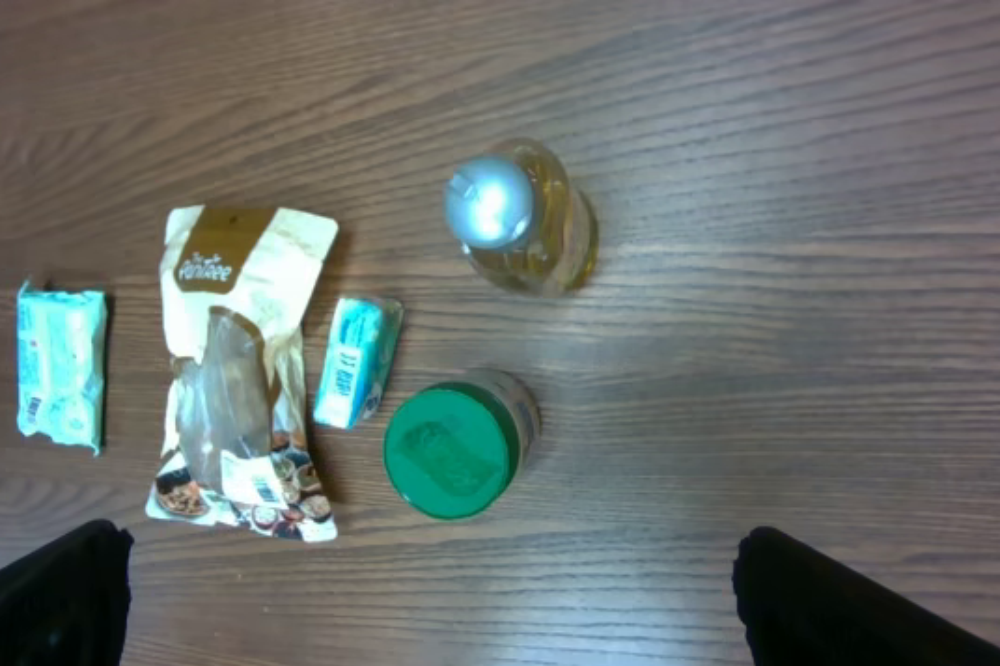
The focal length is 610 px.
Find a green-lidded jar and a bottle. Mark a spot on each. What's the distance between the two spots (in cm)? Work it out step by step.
Green-lidded jar: at (463, 430), depth: about 29.2 cm
Bottle: at (517, 211), depth: about 19.9 cm
Difference across the image: about 8.8 cm
Depth difference = 29.2 - 19.9 = 9.3 cm
Distance = sqrt(difference across the image^2 + depth difference^2) = sqrt(8.8^2 + 9.3^2) = 12.8 cm
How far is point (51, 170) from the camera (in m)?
0.481
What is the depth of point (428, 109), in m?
0.377
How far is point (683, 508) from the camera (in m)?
0.340
